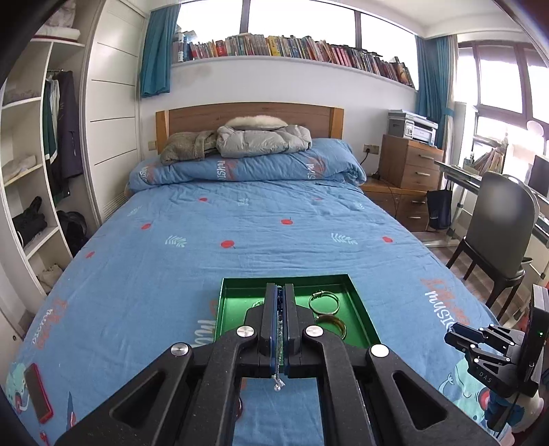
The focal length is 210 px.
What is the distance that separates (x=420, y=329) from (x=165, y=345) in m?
0.546

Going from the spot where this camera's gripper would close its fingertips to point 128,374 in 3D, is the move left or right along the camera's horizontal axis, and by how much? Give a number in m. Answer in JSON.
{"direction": "left", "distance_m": 0.281}

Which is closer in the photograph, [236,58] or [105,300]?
[105,300]

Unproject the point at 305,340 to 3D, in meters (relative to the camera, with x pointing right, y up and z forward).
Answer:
(0.010, -0.042, 0.075)

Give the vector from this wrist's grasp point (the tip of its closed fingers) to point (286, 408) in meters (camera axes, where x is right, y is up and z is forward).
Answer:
(0.011, -0.239, 0.118)

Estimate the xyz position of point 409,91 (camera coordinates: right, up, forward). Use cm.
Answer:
(129.2, 142.0, 144.4)

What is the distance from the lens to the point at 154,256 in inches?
22.42

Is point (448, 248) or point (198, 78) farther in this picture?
point (448, 248)

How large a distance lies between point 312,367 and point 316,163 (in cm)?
131.8

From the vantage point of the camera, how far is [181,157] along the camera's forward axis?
112.7 cm

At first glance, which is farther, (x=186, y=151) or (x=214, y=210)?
(x=186, y=151)

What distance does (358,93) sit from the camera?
1476 millimetres

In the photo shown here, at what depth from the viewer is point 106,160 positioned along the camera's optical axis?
1.053m

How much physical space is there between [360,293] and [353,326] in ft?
0.356

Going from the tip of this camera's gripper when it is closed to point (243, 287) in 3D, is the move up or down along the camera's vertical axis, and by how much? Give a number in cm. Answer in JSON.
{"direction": "down", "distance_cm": 9.1}

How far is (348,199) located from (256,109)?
3.386ft

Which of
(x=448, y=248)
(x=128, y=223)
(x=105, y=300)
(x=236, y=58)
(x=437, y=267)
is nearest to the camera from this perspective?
(x=105, y=300)

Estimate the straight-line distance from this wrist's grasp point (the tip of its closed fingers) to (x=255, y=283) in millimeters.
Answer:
363

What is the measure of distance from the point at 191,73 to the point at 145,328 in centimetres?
182.7

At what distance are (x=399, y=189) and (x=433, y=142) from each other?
2.105ft

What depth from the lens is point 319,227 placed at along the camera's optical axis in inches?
30.47

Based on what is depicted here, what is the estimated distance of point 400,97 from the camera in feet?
4.879

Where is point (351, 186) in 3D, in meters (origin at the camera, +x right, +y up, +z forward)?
(0.468, 0.308, 1.299)

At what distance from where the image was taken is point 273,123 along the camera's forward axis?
1.297m

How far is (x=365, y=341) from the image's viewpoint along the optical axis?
36.0cm

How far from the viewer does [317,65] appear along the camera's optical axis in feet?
4.398

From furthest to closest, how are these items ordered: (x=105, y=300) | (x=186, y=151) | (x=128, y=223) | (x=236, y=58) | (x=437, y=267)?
(x=236, y=58)
(x=186, y=151)
(x=128, y=223)
(x=437, y=267)
(x=105, y=300)
